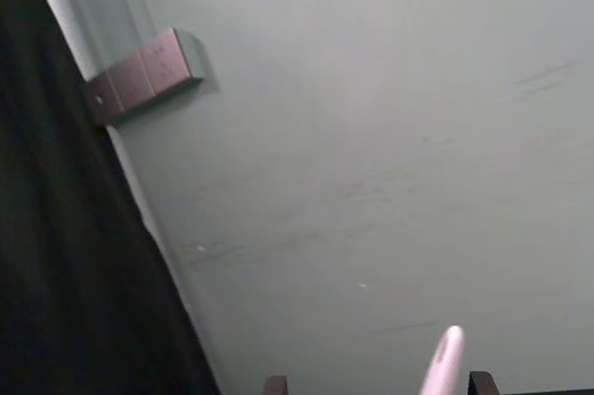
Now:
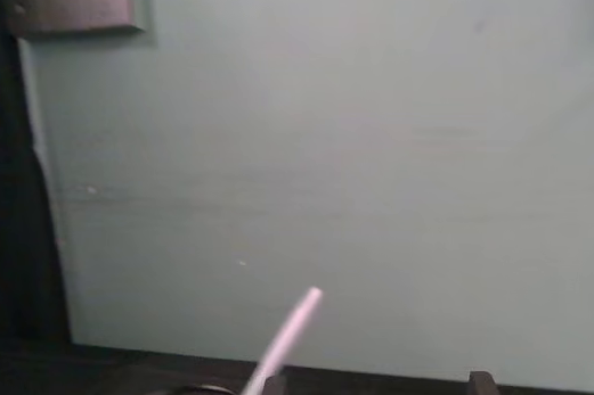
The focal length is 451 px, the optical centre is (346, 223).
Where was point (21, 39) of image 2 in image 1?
[108, 127]
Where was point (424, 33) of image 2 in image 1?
out of view
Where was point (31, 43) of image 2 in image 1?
[117, 128]
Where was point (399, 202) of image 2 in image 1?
[521, 171]
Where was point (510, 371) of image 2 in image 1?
out of view
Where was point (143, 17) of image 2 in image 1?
[200, 65]
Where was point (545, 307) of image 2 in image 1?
out of view
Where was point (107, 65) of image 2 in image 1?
[182, 124]
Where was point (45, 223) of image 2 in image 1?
[169, 291]
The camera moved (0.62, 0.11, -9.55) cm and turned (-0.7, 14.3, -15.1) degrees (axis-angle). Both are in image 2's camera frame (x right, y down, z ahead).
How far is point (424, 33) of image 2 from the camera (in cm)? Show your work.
Same point in image 1: out of view, so can't triangulate
Depth ≈ 74.1 cm
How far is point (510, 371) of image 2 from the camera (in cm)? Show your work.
Same point in image 1: out of view, so can't triangulate
Depth ≈ 81.6 cm
